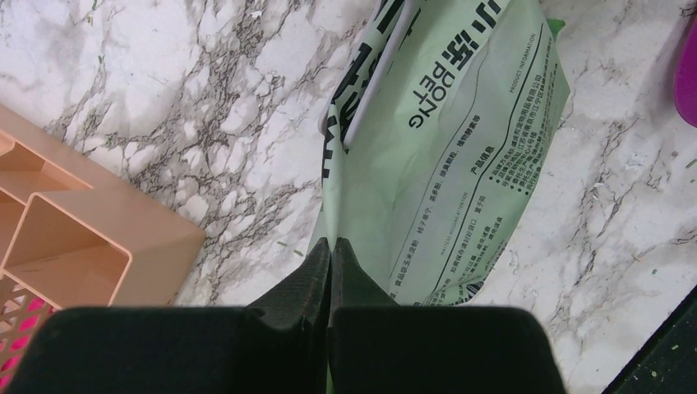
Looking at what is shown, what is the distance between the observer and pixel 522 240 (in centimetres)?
27.5

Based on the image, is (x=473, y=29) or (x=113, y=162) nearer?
(x=473, y=29)

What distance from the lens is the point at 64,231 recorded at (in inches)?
10.73

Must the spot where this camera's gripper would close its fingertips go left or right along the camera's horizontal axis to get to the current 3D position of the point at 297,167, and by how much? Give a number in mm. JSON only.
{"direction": "left", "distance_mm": 38}

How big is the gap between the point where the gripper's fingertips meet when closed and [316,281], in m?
0.054

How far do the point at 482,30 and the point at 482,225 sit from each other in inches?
3.86

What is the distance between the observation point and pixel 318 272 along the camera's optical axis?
0.340 feet

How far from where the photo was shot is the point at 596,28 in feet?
0.840

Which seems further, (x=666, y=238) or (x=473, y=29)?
(x=666, y=238)

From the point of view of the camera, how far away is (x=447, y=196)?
0.193m

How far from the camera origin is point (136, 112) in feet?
1.034

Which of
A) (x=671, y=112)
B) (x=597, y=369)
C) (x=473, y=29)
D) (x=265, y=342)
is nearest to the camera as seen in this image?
(x=265, y=342)

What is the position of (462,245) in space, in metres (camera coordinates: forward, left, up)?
(0.193, -0.060, -0.024)

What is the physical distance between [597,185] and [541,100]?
0.407ft

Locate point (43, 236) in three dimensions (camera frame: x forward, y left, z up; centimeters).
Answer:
(25.7, 22.6, -2.6)

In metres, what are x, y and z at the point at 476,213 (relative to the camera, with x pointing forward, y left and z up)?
(0.194, -0.068, -0.007)

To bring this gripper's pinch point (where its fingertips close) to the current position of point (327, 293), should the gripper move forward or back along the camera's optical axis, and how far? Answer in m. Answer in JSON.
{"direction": "back", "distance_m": 0.056}

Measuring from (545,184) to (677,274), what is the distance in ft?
0.380

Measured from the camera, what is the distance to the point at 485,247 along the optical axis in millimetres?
196

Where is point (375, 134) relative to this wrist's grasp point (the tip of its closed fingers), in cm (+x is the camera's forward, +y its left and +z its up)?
(2.1, -1.8, 5.1)

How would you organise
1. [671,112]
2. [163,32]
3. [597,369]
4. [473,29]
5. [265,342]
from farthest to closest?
[163,32] > [597,369] > [671,112] > [473,29] > [265,342]

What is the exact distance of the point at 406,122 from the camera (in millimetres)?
175

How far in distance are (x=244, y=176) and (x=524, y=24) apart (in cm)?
23.0

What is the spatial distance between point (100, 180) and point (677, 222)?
454 millimetres

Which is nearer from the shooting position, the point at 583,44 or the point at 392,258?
the point at 392,258

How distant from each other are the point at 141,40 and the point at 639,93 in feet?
1.316

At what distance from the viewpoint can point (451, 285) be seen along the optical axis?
199 mm
